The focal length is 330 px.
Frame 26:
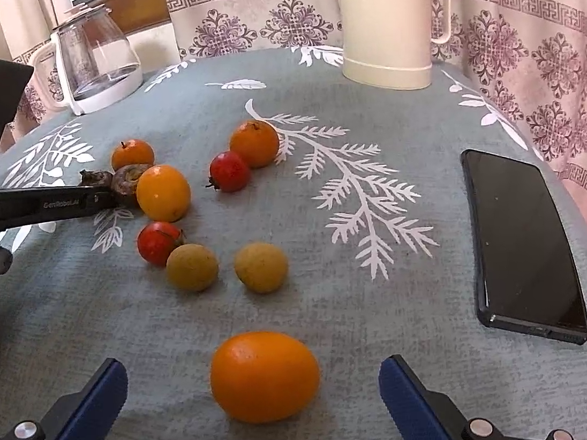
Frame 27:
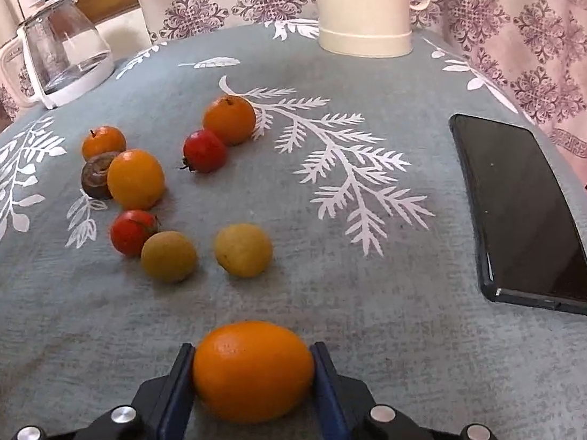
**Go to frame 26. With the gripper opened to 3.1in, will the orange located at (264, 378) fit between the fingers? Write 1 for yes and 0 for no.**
1

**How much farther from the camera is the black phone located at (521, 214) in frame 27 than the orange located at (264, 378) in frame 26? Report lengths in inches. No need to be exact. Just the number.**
1

